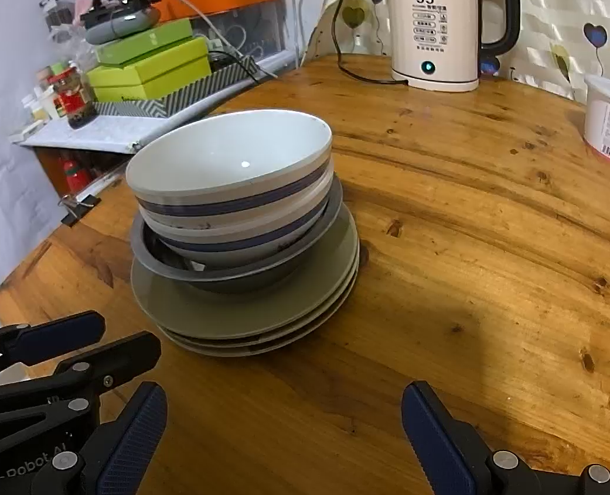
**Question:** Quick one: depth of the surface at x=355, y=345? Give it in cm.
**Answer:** 20.3 cm.

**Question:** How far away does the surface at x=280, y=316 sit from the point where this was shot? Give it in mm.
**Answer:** 184 mm or so.

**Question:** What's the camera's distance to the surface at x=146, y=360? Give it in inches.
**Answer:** It's roughly 5.9 in from the lens.

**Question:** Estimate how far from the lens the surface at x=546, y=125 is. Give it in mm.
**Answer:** It's roughly 395 mm from the lens.

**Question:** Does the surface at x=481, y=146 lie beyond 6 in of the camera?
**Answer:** yes

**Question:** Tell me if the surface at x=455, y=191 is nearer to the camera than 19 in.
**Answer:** yes

